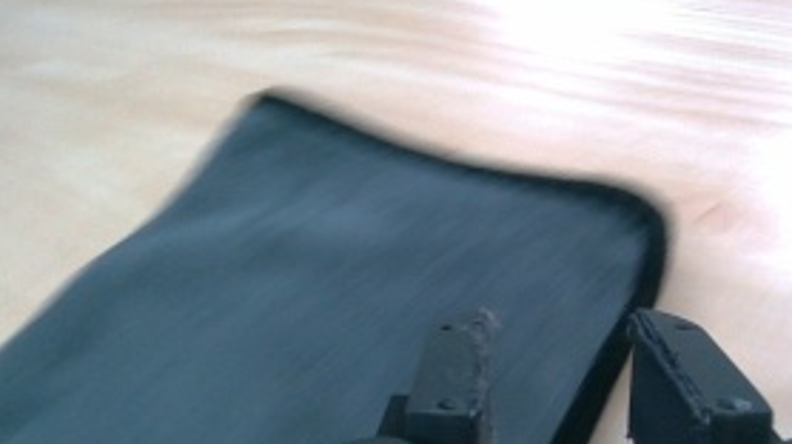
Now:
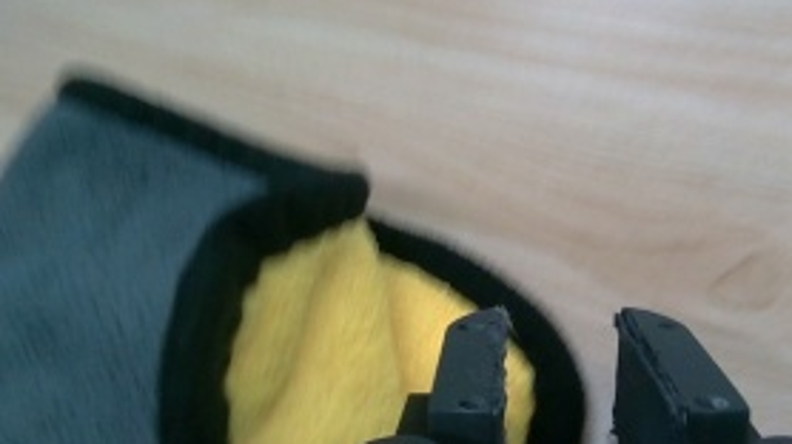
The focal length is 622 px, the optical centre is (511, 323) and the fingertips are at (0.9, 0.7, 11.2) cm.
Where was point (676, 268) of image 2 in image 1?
[673, 214]
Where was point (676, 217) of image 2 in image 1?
[671, 186]
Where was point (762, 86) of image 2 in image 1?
[716, 115]
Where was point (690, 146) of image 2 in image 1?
[676, 147]
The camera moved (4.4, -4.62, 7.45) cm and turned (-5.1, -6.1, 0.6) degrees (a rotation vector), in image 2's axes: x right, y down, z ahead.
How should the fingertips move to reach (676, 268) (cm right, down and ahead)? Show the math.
Same point in image 1: (673, 214)
Lens distortion: small
Without the rotation = (673, 214) rotated by (5.1, 6.1, -0.6) degrees = (749, 149)
Parallax in y = 149 − 268 = -119 px
Pixels from centre = 149 − 323 = -174 px
Depth = (focal length × move down − pixels from centre × move ahead) / parallax = (622 × (-4.62) − (-174) × 7.45) / (-119) = (-2873.64 − (-1296.3)) / (-119) = -1577.34 / (-119) = 13.3 cm
Right of the camera = (x − centre x) × depth / focal length = (676 − 511) × 13.3 / 622 = 3.5 cm
Down from the camera = (y − centre y) × depth / focal length = (268 − 323) × 13.3 / 622 = -1.2 cm
From the fingertips = (right, down, depth) − fingertips = (3.5, -1.2, 13.3) − (0.9, 0.7, 11.2) = (2.6, -1.9, 2.1) cm
If I closed now, would that point be between the fingertips? no
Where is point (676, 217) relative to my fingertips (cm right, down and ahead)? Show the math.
Same point in image 1: (671, 186)
Lens distortion: small
Without the rotation = (671, 186) rotated by (5.1, 6.1, -0.6) degrees = (747, 119)
Parallax in y = 119 − 217 = -98 px
Pixels from centre = 119 − 323 = -204 px
Depth = (focal length × move down − pixels from centre × move ahead) / parallax = (622 × (-4.62) − (-204) × 7.45) / (-98) = (-2873.64 − (-1519.8)) / (-98) = -1353.84 / (-98) = 13.8 cm
Right of the camera = (x − centre x) × depth / focal length = (676 − 511) × 13.8 / 622 = 3.7 cm
Down from the camera = (y − centre y) × depth / focal length = (217 − 323) × 13.8 / 622 = -2.4 cm
From the fingertips = (right, down, depth) − fingertips = (3.7, -2.4, 13.8) − (0.9, 0.7, 11.2) = (2.8, -3.1, 2.6) cm
If I closed now, would that point be between the fingertips? no
